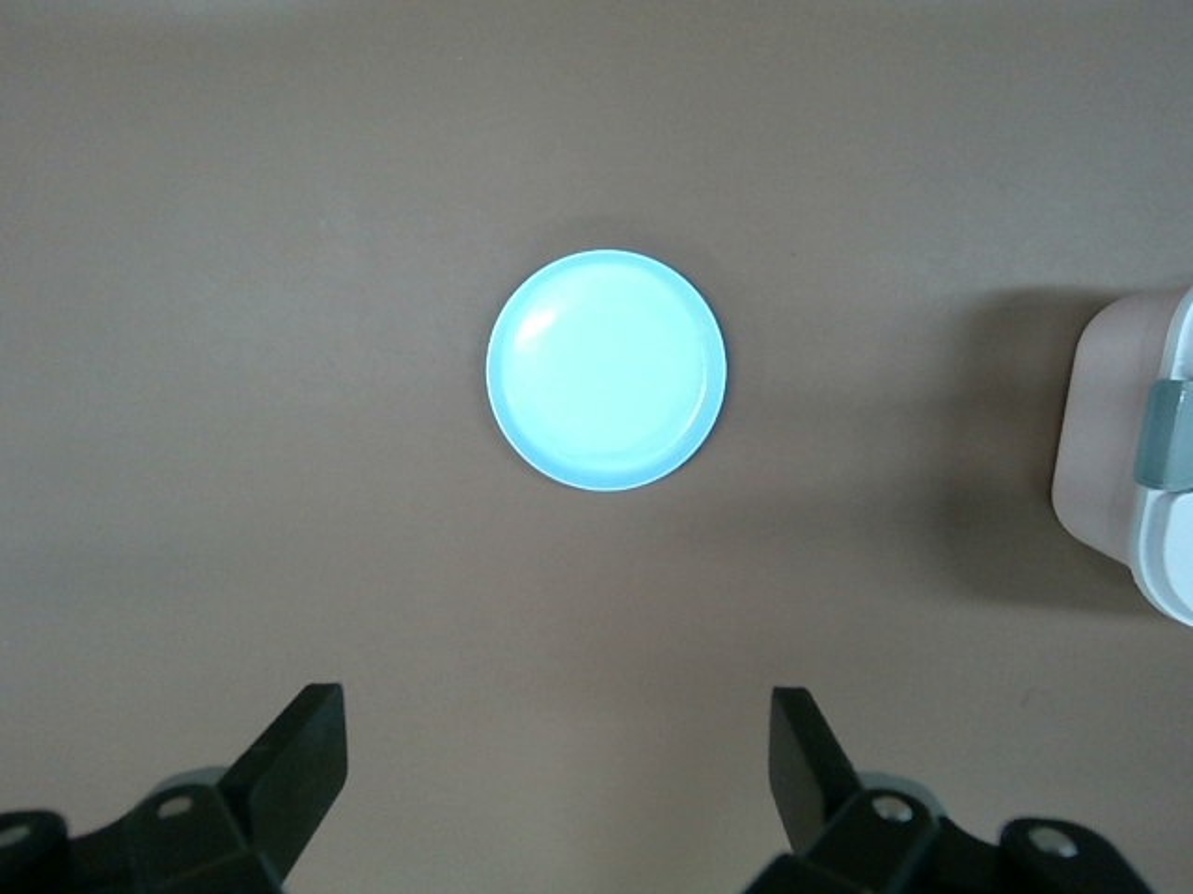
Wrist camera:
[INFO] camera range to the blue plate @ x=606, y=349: 22.5 inches
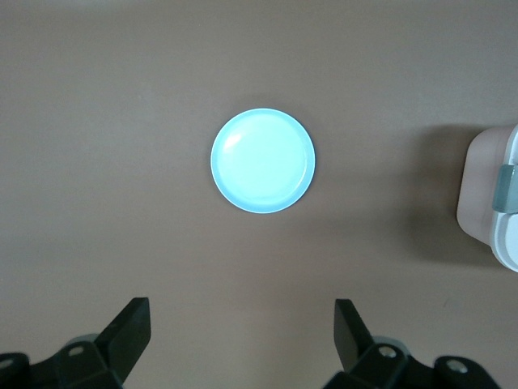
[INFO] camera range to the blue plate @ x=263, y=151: 22.5 inches
